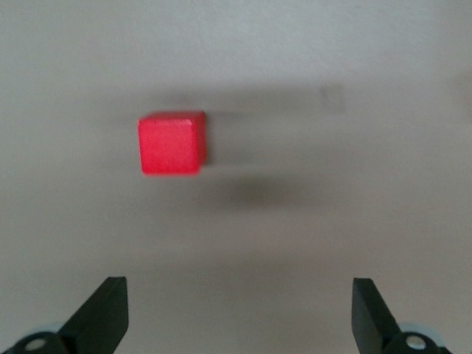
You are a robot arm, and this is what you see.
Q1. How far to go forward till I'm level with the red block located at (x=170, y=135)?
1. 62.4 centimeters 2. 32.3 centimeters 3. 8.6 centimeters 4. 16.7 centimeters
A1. 4. 16.7 centimeters

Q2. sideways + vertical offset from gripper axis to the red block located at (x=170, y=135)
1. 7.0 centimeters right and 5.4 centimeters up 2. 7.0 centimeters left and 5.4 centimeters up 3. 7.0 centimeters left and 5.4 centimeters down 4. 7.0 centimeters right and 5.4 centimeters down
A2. 2. 7.0 centimeters left and 5.4 centimeters up

